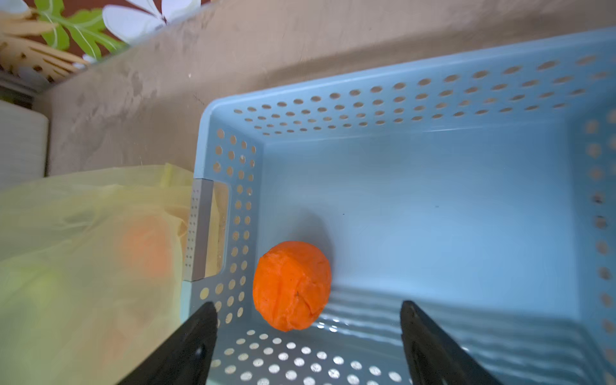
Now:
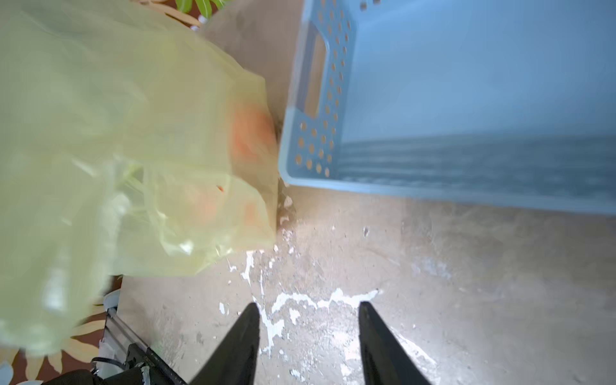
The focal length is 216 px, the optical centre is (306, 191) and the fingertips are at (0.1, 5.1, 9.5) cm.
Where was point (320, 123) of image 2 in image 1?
[226, 273]
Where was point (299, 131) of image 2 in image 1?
[199, 301]
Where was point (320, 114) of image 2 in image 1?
[226, 263]
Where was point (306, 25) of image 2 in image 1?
[200, 184]
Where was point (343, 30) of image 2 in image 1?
[248, 158]
